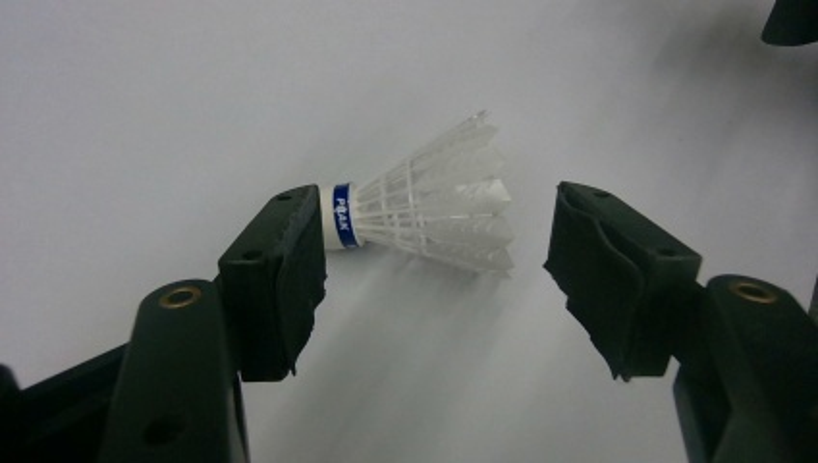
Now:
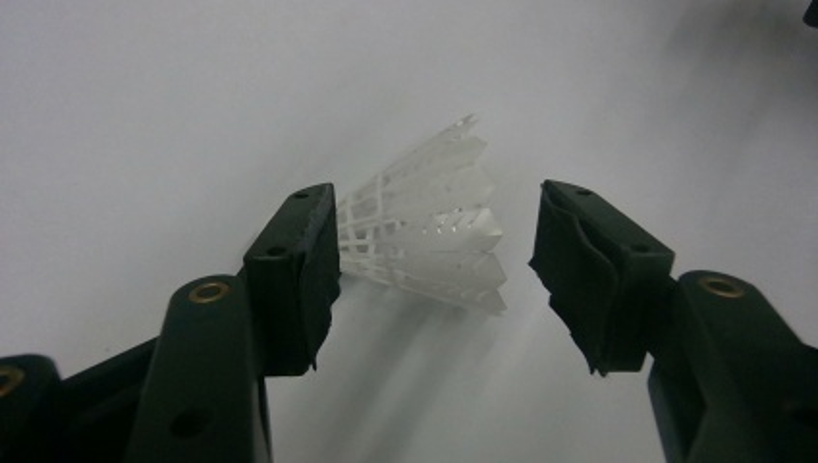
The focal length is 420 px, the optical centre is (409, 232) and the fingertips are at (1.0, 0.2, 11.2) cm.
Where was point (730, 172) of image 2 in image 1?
[713, 171]
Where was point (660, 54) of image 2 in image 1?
[649, 70]
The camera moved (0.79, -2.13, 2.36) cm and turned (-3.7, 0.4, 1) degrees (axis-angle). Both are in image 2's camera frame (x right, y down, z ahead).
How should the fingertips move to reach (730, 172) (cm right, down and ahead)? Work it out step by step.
In image 1: (713, 171)
Lens distortion: small
With the camera's turn undone = (713, 171) rotated by (3.7, -0.4, -1) degrees = (711, 138)
Shift in y = 138 - 172 = -34 px
Pixels from centre = 138 - 232 = -94 px
Depth = (focal length × move down - pixels from centre × move ahead) / shift = (420 × (-2.13) - (-94) × 2.36) / (-34) = (-894.6 - (-221.84)) / (-34) = -672.76 / (-34) = 19.8 cm
Right of the camera ≈ 15.3 cm
Down from the camera ≈ -2.8 cm
From the fingertips = (right, down, depth) - fingertips = (15.3, -2.8, 19.8) - (1.0, 0.2, 11.2) = (14.3, -3.0, 8.6) cm
If I closed now, would that point be between the fingertips? no
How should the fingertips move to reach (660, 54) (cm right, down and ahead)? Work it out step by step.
In image 1: (649, 70)
Lens distortion: small
With the camera's turn undone = (649, 70) rotated by (3.7, -0.4, -1) degrees = (649, 34)
Shift in y = 34 - 54 = -20 px
Pixels from centre = 34 - 232 = -198 px
Depth = (focal length × move down - pixels from centre × move ahead) / shift = (420 × (-2.13) - (-198) × 2.36) / (-20) = (-894.6 - (-467.28)) / (-20) = -427.32 / (-20) = 21.4 cm
Right of the camera ≈ 13.0 cm
Down from the camera ≈ -9.1 cm
From the fingertips = (right, down, depth) - fingertips = (13.0, -9.1, 21.4) - (1.0, 0.2, 11.2) = (12.0, -9.3, 10.2) cm
If I closed now, would that point be between the fingertips? no
